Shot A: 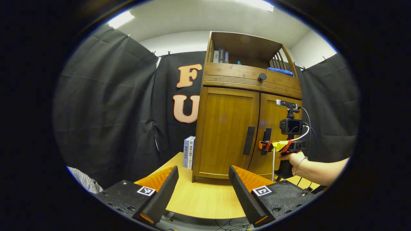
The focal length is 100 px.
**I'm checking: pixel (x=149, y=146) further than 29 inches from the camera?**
Yes

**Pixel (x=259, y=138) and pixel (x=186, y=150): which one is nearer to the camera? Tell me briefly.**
That's pixel (x=259, y=138).

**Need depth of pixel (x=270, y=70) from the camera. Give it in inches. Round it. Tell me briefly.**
The depth is 16 inches.

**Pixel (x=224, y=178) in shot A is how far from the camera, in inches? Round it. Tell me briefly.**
It's 18 inches away.

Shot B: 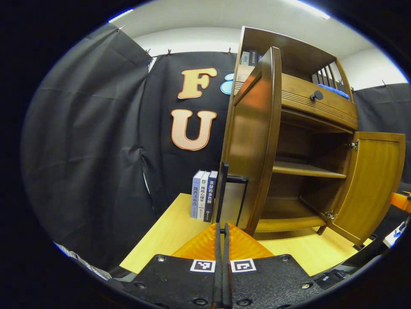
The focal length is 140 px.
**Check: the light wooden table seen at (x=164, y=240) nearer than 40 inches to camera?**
Yes

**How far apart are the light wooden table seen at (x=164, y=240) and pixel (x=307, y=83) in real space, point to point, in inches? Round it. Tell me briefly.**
They're about 34 inches apart.

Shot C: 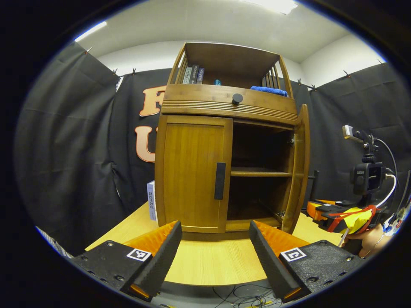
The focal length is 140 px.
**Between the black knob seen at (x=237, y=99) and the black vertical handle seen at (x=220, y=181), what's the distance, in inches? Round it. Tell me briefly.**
roughly 13 inches

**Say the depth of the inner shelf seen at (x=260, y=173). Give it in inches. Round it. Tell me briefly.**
Looks like 20 inches.

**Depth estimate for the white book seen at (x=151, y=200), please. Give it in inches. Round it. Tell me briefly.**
I'd say 27 inches.

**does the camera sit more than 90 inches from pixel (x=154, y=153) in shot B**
No

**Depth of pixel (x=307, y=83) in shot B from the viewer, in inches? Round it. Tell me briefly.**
Somewhere near 13 inches.

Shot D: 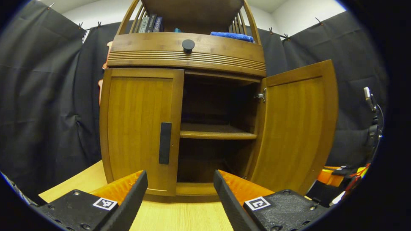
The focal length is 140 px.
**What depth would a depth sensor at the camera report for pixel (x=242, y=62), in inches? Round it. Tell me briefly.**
Depth: 16 inches.

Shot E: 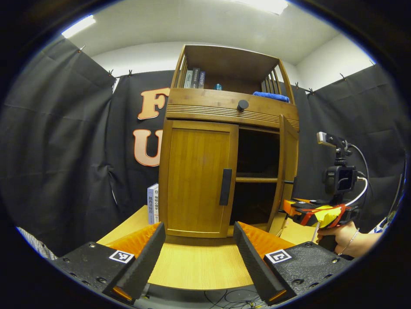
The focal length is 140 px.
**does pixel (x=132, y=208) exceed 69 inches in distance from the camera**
No

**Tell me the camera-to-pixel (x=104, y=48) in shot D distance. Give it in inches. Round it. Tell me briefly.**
Its depth is about 30 inches.

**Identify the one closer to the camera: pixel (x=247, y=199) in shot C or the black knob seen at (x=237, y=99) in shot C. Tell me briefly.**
Should be the black knob seen at (x=237, y=99) in shot C.

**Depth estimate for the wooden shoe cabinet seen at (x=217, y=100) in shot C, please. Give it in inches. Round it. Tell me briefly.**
It's 19 inches away.

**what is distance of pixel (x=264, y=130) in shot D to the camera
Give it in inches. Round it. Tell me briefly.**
That's 17 inches.

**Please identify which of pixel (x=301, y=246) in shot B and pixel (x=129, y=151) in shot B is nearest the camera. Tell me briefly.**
The closer one is pixel (x=301, y=246) in shot B.

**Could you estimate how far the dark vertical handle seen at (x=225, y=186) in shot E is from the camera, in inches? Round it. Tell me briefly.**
I'd say 18 inches.

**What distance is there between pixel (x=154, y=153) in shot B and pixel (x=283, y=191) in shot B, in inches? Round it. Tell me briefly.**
It comes to 38 inches.

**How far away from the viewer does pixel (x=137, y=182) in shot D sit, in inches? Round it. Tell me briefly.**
About 4 inches.

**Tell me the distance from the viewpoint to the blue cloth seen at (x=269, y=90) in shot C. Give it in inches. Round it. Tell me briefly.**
That's 20 inches.

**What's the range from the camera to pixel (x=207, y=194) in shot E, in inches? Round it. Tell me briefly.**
Depth: 19 inches.

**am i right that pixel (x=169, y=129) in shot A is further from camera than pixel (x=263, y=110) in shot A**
Yes

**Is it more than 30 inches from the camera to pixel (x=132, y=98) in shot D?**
No

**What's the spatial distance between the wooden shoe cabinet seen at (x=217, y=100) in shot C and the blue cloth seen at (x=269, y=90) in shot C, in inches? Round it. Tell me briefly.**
Around 10 inches.

